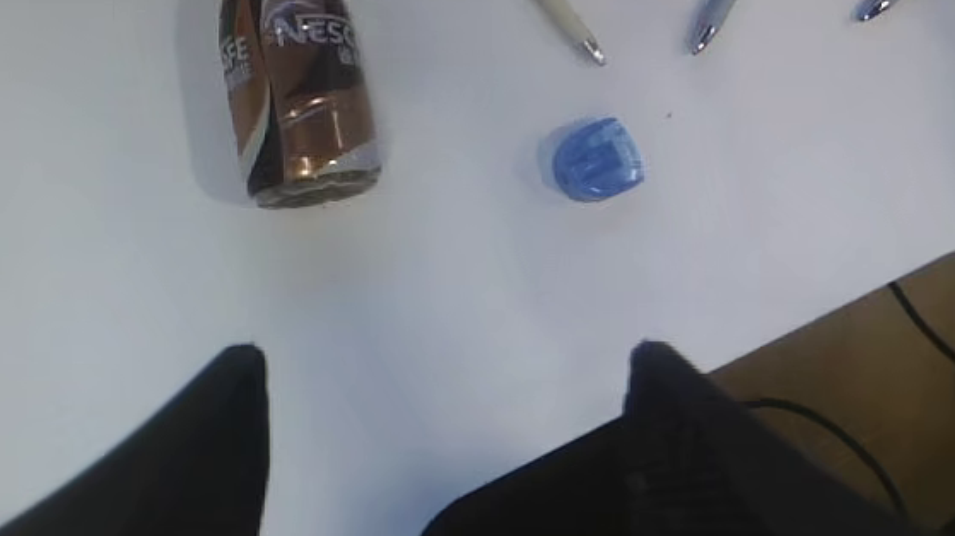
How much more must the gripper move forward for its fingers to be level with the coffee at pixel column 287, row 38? Approximately 23.1cm.
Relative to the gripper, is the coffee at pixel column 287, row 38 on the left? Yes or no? Yes.
